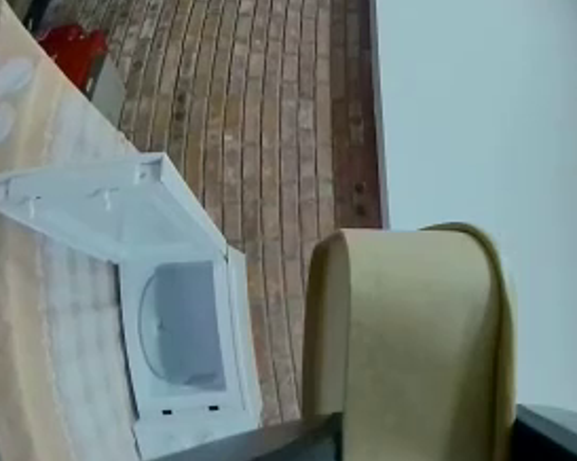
If I'm looking through this camera, how far away is point (527,263)? A rough figure will do. Roughly 894mm from the viewpoint.
Would you say point (206,108) sits under 2100mm away from the camera? Answer yes or no. yes
How far are point (206,108) and point (504,170) from each other? A rough figure will do. 1054mm or so.
the depth at point (497,227)? A rough figure will do. Its depth is about 914mm.
What is the distance between the camera and point (504,170)? A rough figure will do. Point (504,170) sits about 947mm away.
